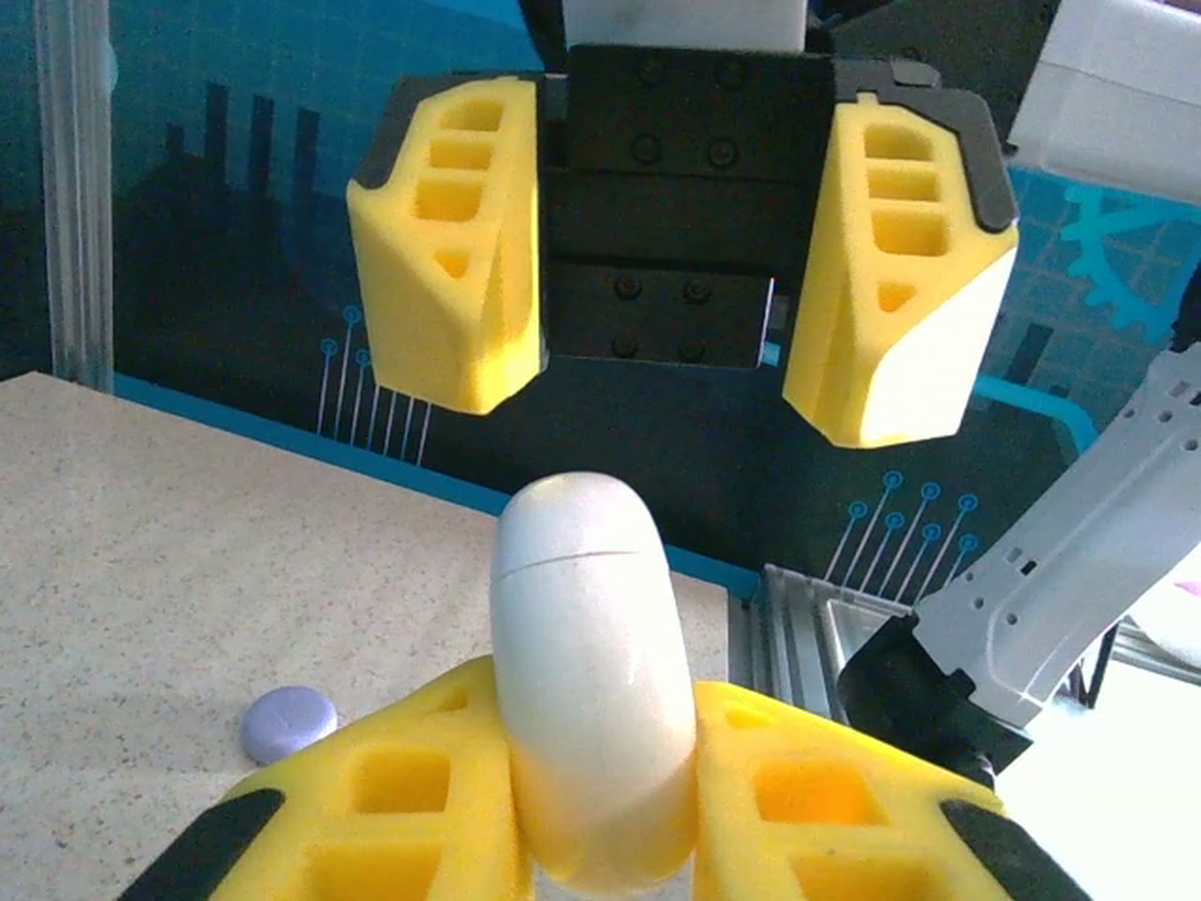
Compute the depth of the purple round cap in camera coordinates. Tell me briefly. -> Around 0.399 metres.
